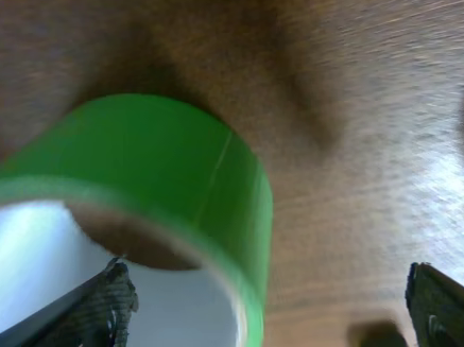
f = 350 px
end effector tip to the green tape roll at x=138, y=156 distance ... 5 cm
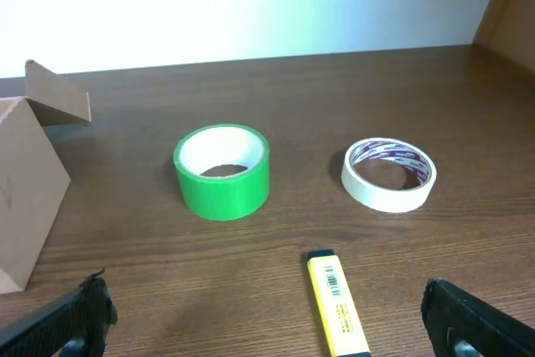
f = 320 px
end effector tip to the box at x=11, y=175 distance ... 26 cm
